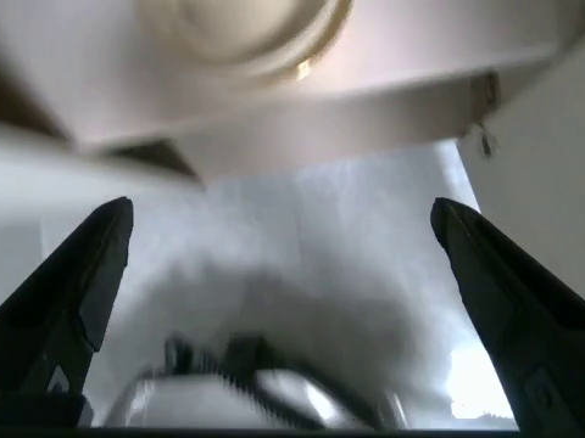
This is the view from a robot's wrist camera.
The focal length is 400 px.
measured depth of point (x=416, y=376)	719 mm.
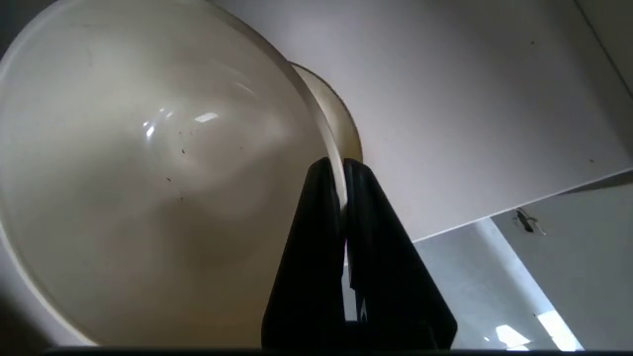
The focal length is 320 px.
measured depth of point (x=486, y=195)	199 mm.
